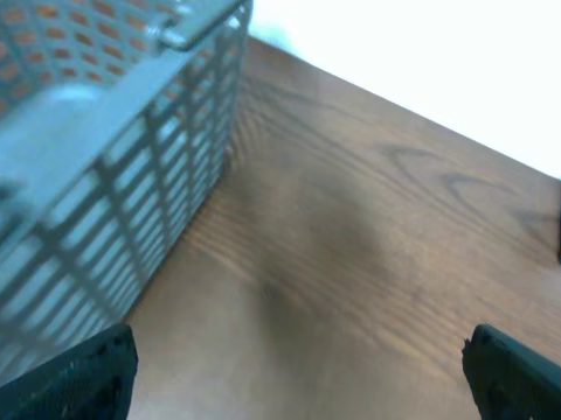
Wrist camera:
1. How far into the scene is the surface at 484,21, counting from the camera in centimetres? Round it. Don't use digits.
forty-three centimetres
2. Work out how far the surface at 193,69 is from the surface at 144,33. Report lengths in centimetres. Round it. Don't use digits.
twenty-one centimetres
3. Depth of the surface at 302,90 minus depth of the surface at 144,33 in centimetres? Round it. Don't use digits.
eighteen centimetres
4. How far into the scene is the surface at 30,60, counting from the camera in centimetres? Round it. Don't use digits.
forty-one centimetres
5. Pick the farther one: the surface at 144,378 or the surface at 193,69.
the surface at 144,378
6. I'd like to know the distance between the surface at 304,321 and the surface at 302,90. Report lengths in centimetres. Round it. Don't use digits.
thirty-four centimetres
